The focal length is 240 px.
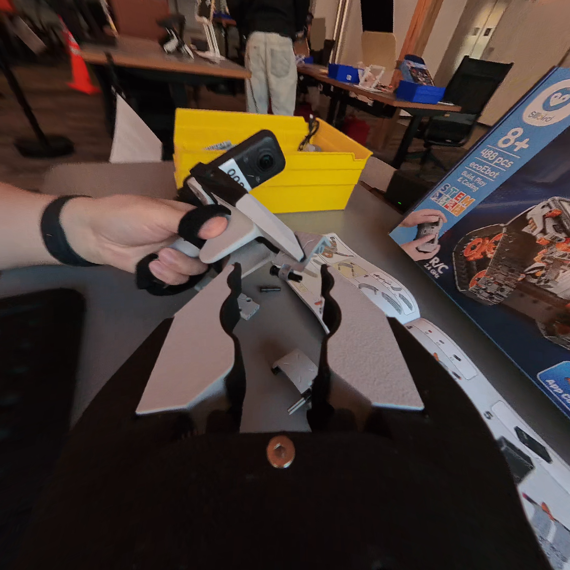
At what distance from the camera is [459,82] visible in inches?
83.18

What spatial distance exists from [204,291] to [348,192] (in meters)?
0.383

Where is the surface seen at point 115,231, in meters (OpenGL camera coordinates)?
(-0.135, 0.043, -0.191)

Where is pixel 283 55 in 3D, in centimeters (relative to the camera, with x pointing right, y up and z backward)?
(-1.1, 160.8, -167.5)

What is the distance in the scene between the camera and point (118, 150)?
1.293 meters

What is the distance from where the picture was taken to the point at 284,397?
20.0 cm

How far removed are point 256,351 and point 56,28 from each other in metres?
8.544

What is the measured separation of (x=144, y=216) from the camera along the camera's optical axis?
0.606 ft

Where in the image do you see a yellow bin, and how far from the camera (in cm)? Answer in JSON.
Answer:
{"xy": [302, 172], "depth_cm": 36.2}

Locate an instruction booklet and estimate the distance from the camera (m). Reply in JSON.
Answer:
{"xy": [364, 277], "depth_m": 0.299}

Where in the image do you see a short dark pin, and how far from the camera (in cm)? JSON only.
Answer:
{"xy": [270, 289], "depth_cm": 27.7}

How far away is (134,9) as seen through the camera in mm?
1801

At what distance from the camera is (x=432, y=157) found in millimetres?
2920

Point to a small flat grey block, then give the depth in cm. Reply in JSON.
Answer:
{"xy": [246, 305], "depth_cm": 25.3}

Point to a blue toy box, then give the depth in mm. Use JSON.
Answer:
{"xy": [499, 222], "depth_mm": 249}

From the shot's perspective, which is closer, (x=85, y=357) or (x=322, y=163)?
(x=85, y=357)

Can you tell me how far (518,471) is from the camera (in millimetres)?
180

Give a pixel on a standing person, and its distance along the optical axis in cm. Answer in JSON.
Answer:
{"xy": [271, 71], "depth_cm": 172.4}

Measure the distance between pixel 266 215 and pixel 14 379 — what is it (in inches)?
8.18

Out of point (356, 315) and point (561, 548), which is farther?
point (561, 548)

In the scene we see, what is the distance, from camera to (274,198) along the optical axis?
0.384 meters

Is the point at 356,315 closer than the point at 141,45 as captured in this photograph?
Yes

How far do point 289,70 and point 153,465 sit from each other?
7.618 ft
